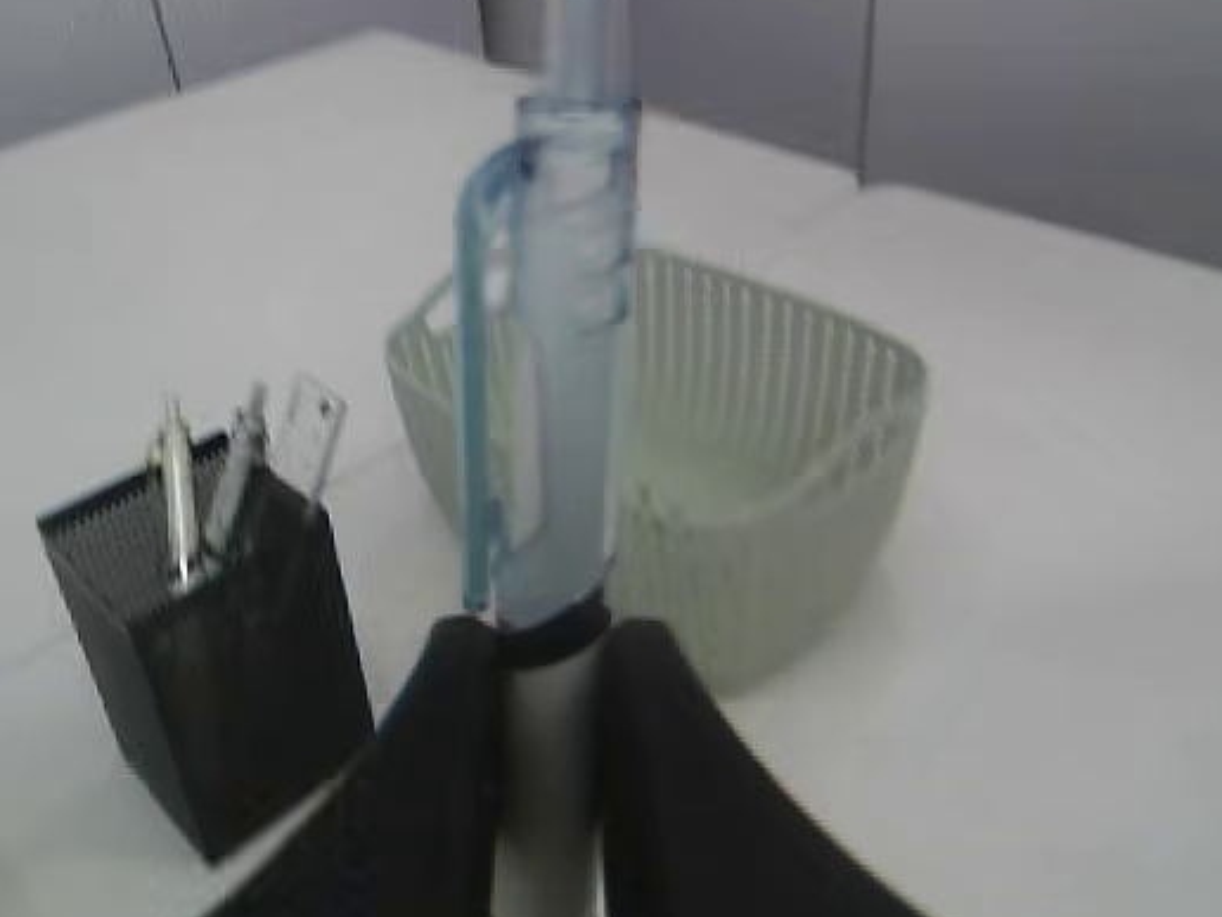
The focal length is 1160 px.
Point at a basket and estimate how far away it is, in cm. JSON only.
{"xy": [777, 408], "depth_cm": 53.5}
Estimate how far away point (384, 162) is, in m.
0.928
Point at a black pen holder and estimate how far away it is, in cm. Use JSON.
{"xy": [230, 681], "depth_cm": 37.8}
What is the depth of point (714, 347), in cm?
55.5
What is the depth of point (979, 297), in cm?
68.0
